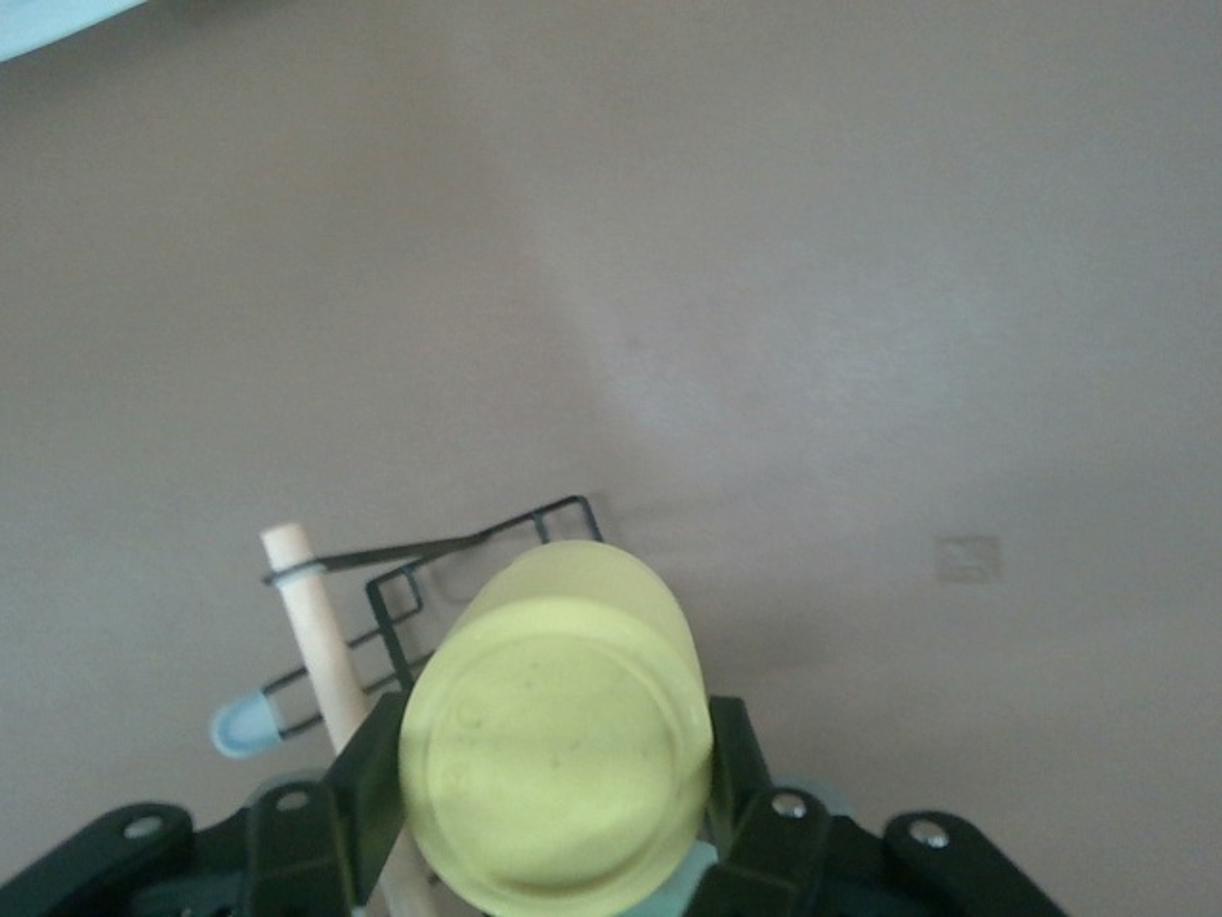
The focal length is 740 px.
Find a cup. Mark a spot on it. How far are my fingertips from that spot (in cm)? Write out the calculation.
Where the fingertips would meet: pixel (567, 730), depth: about 16.4 cm
Cup: pixel (556, 747), depth: about 13.2 cm
Forward = object depth - fingertip depth = 13.2 - 16.4 = -3.2 cm
Right of the fingertips: about 0.0 cm
Down from the fingertips: about -0.9 cm
Distance = sqrt(forward^2 + right^2 + down^2) = sqrt((-3.2)^2 + 0.0^2 + (-0.9)^2) = 3.3 cm
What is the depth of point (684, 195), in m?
0.39
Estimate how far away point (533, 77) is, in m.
0.41
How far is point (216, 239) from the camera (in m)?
0.44
